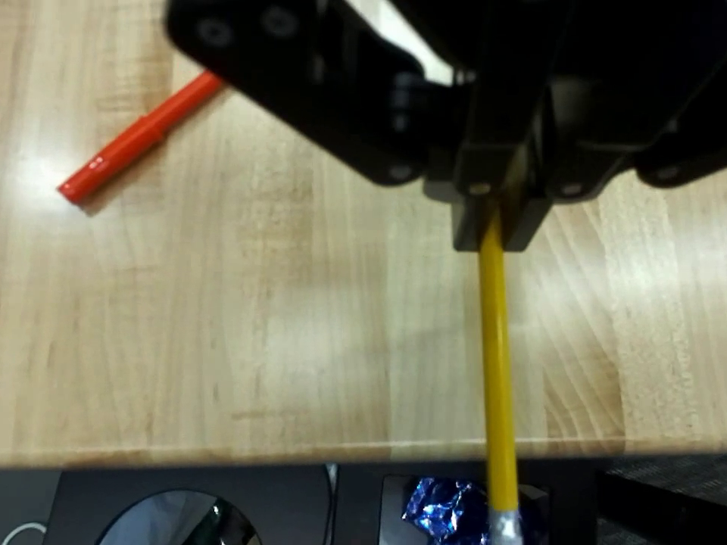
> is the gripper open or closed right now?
closed on something
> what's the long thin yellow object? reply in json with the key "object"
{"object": "pencil"}
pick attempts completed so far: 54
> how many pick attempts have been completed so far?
54 pick attempts have been completed so far.
> Checking: how far is the surface at [128, 382] from my camera right now?
19.9 cm
> Find the depth of the table @ [266, 362].
19.9 cm
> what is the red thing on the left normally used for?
writing or drawing
